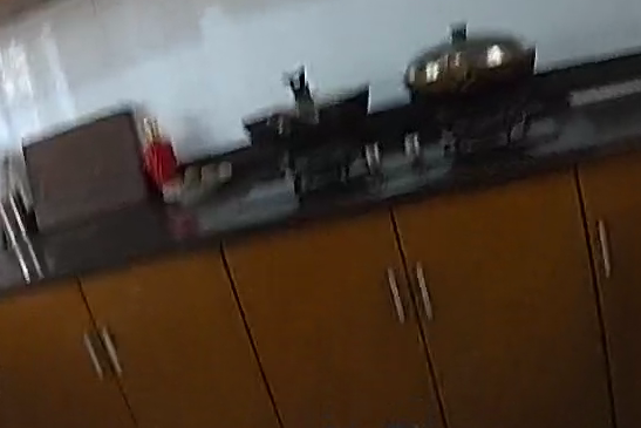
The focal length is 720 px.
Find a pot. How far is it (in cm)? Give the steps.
Position in the image: (484, 61)
Opposite edges: (405, 70), (532, 46)
Apparent span = √((532 - 405)² + (70 - 46)²) = 129 px
Actual span ≈ 28.7 cm
Depth = focal length · actual span / apparent span = 720 · 28.7 / 129 = 160.2 cm
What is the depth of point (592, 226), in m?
1.374
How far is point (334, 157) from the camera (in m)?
1.647
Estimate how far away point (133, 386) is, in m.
1.660
